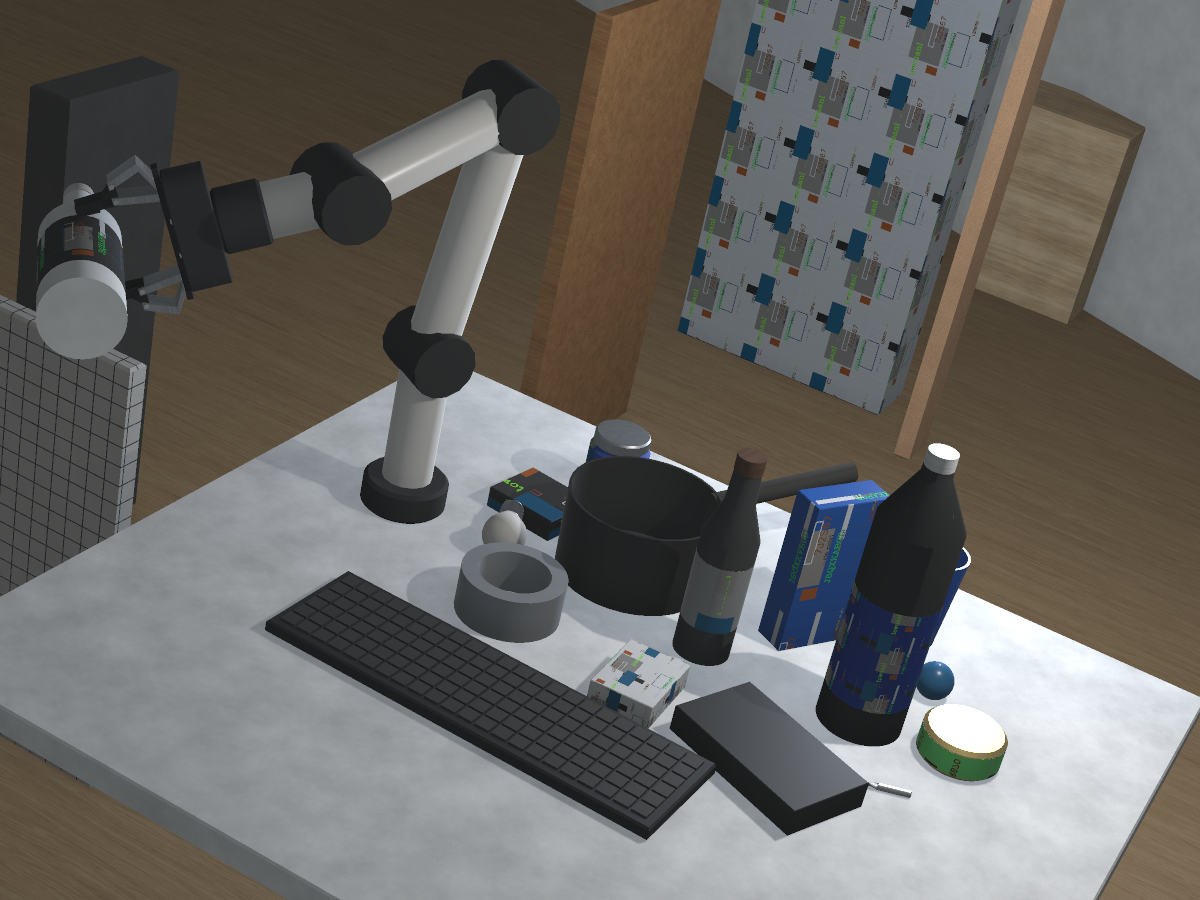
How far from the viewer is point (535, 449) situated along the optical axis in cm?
237.1

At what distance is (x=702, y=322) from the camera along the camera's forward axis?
15.253ft

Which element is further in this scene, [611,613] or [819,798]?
[611,613]

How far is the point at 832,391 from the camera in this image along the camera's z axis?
178.92 inches

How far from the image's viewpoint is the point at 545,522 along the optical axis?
86.23 inches

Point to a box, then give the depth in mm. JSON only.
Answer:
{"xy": [819, 563], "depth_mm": 2057}

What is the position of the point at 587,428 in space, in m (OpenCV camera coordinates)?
(-0.015, -0.026, 2.443)

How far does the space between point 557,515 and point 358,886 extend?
625 mm

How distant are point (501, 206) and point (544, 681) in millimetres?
481

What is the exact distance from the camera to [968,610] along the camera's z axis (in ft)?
7.369

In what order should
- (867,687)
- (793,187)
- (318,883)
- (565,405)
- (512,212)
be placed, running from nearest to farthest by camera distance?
(318,883), (867,687), (565,405), (793,187), (512,212)

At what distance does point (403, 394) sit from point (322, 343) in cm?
220.3

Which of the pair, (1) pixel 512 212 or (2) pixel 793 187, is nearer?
(2) pixel 793 187

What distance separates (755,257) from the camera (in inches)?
178.14

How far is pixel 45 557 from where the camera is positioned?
2795 millimetres

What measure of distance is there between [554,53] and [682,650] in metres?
4.505

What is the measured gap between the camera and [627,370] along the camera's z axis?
13.746ft

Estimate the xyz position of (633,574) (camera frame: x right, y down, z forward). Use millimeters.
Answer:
(34, 128, 2079)
